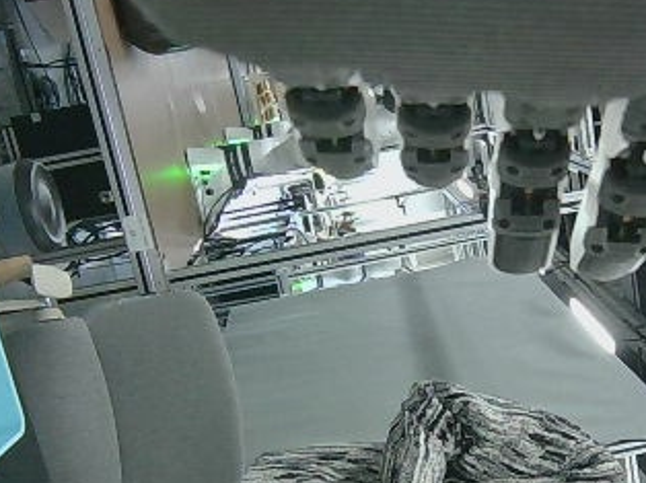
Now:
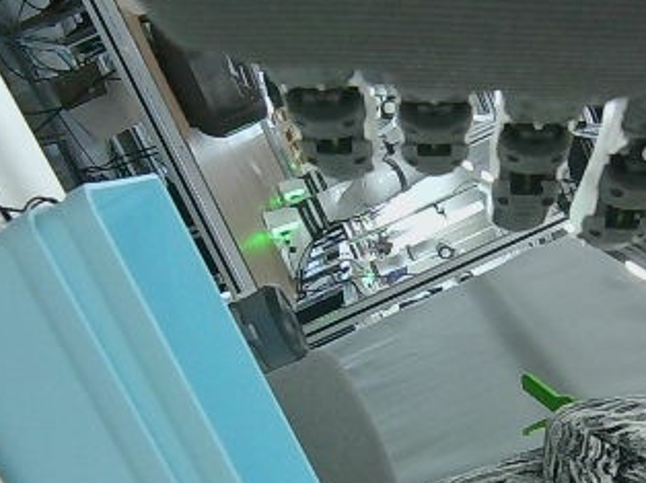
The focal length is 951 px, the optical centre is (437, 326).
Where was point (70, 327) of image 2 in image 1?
out of view
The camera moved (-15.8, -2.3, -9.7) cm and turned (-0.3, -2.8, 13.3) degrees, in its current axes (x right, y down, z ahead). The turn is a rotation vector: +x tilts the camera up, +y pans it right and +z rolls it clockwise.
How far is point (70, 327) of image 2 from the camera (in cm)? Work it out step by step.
Same point in image 1: out of view, so can't triangulate
Depth by eye ~ 52.9 cm
